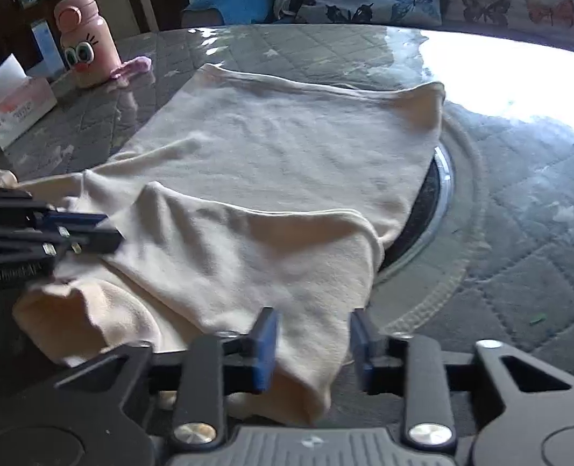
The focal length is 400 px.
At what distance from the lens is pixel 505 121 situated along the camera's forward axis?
31.7 cm

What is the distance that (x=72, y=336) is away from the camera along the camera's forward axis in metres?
0.219

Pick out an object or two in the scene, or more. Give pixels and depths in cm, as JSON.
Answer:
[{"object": "pink bottle", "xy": [87, 40], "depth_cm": 50.6}, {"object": "tissue box", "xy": [16, 107], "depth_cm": 48.3}]

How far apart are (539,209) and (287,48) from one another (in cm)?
39.7

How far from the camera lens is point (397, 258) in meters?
0.240

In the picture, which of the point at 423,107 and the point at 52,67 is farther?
the point at 52,67

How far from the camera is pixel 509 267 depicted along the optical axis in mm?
216

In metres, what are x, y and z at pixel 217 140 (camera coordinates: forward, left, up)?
(0.368, 0.066, 0.087)

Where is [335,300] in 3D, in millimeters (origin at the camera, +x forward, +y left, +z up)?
(216, -26, -37)

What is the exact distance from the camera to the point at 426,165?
0.290 metres

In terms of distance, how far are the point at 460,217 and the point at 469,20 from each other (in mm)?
1540

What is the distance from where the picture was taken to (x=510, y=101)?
13.29 inches

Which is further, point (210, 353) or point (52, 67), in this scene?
point (52, 67)

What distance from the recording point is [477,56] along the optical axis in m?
0.417

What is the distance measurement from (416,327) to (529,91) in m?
0.307

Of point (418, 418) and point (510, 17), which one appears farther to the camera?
point (510, 17)

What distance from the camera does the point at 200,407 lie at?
0.217 ft

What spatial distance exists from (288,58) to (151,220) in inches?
11.90
